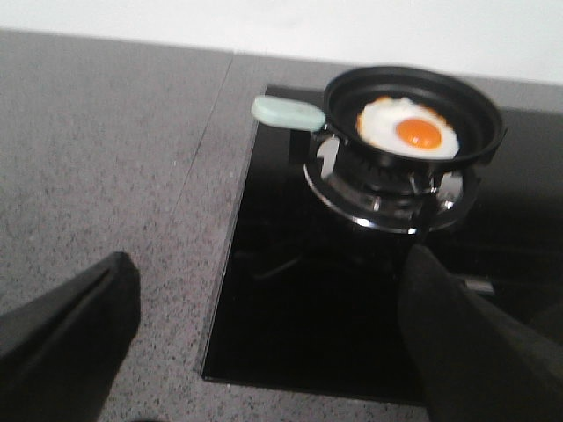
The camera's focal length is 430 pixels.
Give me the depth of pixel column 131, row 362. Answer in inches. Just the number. 11.9
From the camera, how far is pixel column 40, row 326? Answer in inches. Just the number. 2.7
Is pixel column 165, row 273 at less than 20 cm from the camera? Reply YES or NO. NO
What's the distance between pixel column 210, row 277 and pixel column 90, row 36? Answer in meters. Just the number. 0.507
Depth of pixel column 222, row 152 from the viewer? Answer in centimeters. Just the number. 48.2
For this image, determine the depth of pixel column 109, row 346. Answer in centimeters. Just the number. 8.8
